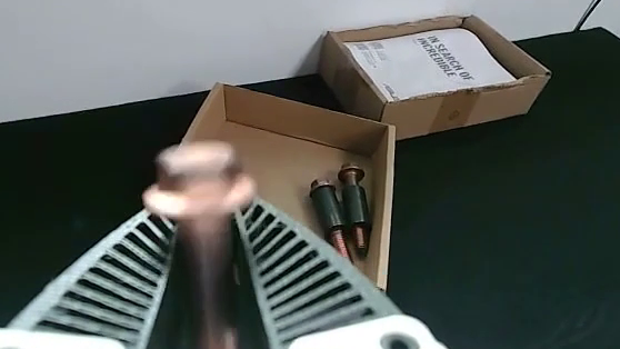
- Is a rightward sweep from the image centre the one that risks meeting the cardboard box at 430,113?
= yes
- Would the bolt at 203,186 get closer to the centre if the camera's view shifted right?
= no
